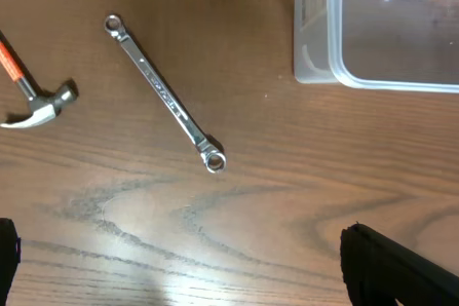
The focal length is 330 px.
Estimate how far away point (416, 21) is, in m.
0.307
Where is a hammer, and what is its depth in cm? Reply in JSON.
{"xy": [45, 106], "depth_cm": 28.5}
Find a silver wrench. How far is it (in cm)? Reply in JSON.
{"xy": [212, 155], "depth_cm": 29.7}
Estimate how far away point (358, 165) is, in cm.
30.6
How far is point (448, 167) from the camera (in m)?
0.310
